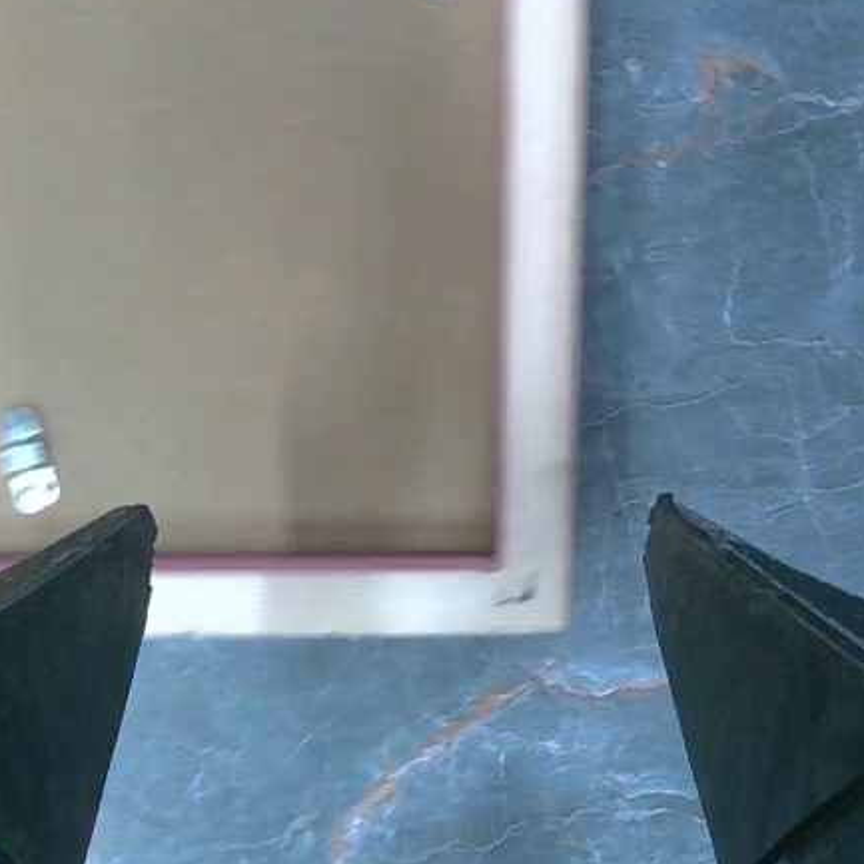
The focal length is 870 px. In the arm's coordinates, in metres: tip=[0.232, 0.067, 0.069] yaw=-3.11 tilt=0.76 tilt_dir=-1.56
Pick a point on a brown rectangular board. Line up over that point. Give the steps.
Brown rectangular board: at (148, 192)
Going straight down, the gripper lands at: (397, 463)
Error right in the image ≈ -0.057 m
Error up in the image ≈ 0.064 m
Image right, in the arm's axes = (cos(yaw), sin(yaw)) = (cos(-3.11), sin(-3.11)) = (-1.000, -0.032)
Image up, in the arm's axes = (-sin(yaw), cos(yaw)) = (0.032, -1.000)
Move = error right · image right + error up · image up = -0.057 · (-1.000, -0.032) + 0.064 · (0.032, -1.000) = (0.059, -0.062) m
New position = tip + move = (0.232, 0.067) + (0.059, -0.062) = (0.291, 0.005) m
Length of the move = √(0.059² + (-0.062)²) = 0.086 m
Lined up already (within 0.02 m)? 0.086 ≥ 0.02, so no
